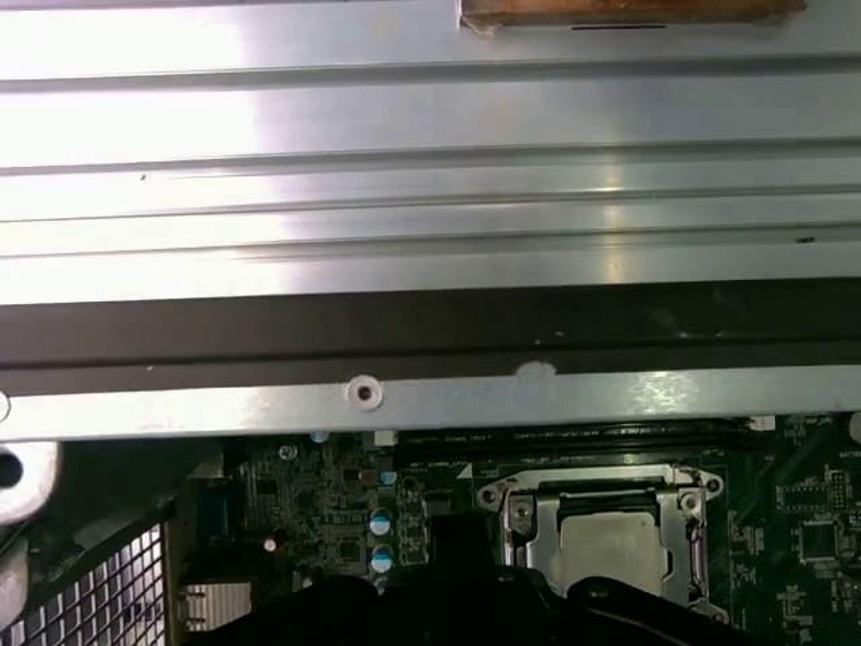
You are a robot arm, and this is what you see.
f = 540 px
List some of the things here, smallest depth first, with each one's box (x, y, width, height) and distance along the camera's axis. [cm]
1. metal grille: [0, 525, 167, 121], 15.5 cm
2. blue capacitor: [370, 545, 24, 30], 20.9 cm
3. blue capacitor: [369, 507, 22, 30], 21.1 cm
4. metal CPU socket bracket: [478, 464, 248, 156], 21.3 cm
5. green computer motherboard: [226, 416, 635, 229], 22.2 cm

